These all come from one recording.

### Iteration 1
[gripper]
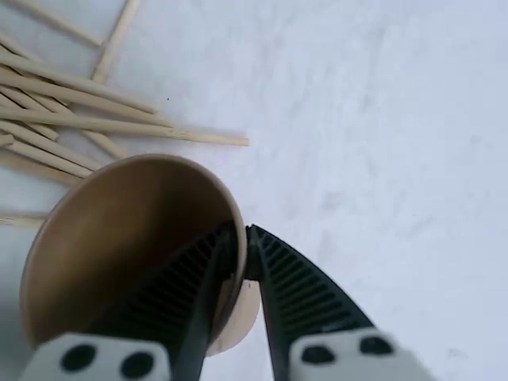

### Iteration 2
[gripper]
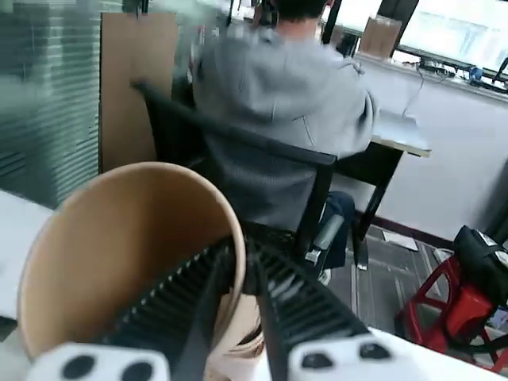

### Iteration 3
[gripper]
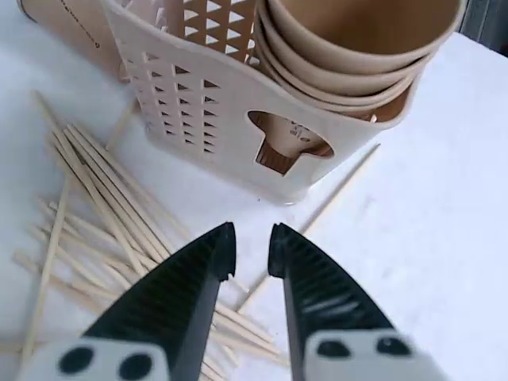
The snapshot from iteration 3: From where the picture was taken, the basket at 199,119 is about 0.22 m away.
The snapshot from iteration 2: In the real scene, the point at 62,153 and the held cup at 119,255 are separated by 0.94 m, point to point.
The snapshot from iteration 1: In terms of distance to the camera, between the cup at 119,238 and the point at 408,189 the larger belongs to the point at 408,189.
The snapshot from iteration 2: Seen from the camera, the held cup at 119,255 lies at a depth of 0.16 m.
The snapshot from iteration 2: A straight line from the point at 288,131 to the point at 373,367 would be 0.81 m long.
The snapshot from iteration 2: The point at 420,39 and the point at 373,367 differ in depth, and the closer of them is the point at 373,367.
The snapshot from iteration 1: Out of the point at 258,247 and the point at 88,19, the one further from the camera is the point at 88,19.
